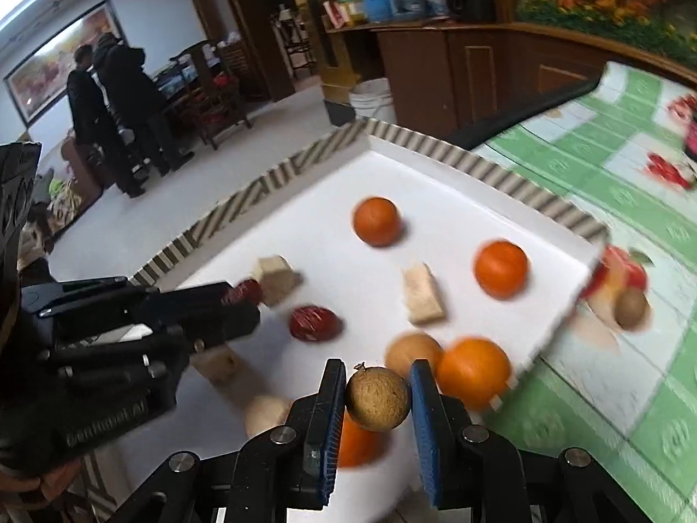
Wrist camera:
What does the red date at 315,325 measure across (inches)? Looks like 0.8 in.
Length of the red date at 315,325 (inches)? Somewhere around 1.2 in.
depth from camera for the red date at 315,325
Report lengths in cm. It's roughly 18.0 cm from the lens.
